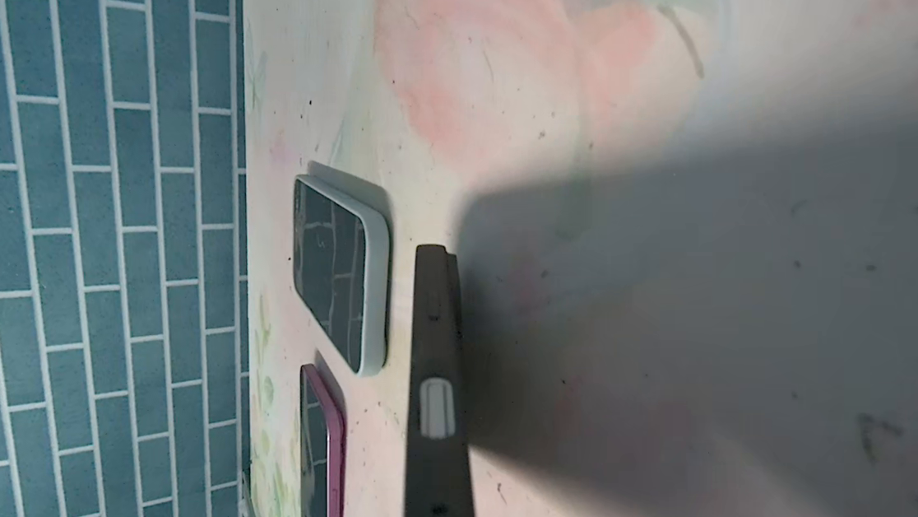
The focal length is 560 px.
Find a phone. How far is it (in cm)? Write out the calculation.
Location: (337, 230)
Endpoints: (339, 353), (342, 191)
Size in the image = √((342 − 339)² + (353 − 191)²) = 162 px
Real size ≈ 7.6 cm
Distance = focal length × real size ÷ size in the image = 560 × 7.6 ÷ 162 = 26.3 cm
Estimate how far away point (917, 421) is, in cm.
7.9
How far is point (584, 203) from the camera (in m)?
0.136
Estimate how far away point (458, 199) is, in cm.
19.2
